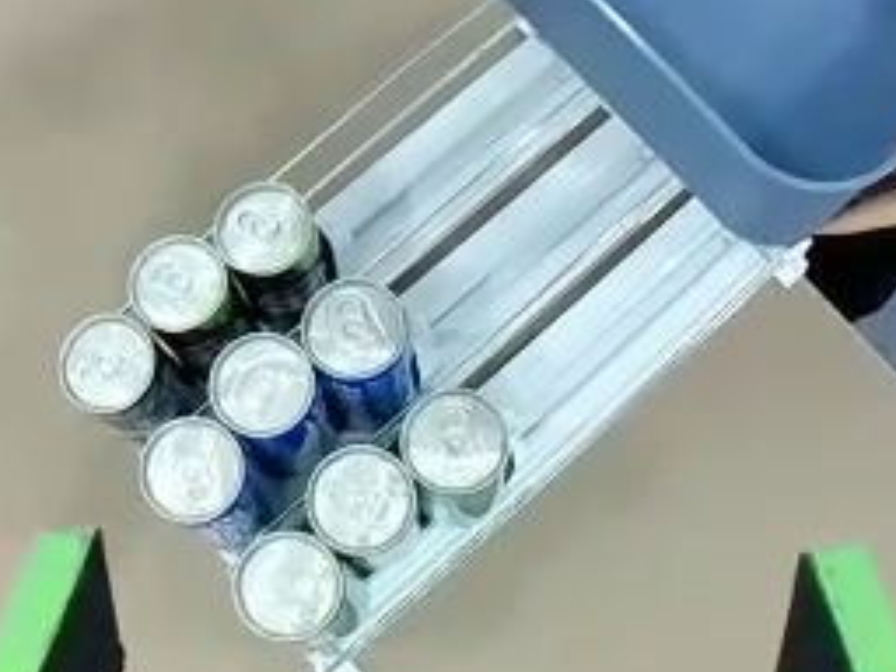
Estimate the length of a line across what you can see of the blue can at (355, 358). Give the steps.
True size ≈ 4.9 cm
Edges: (316, 374), (410, 337)
Size in the image = √((410 - 316)² + (374 - 337)²) = 101 px
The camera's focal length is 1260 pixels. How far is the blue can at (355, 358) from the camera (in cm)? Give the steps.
Depth = focal length · true size / size in the image = 1260 · 4.9 / 101 = 61.1 cm
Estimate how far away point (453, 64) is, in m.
0.816
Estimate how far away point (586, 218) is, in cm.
77.1
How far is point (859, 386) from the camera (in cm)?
72.9
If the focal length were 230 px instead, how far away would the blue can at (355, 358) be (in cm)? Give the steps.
Depth = focal length · true size / size in the image = 230 · 4.9 / 101 = 11.2 cm
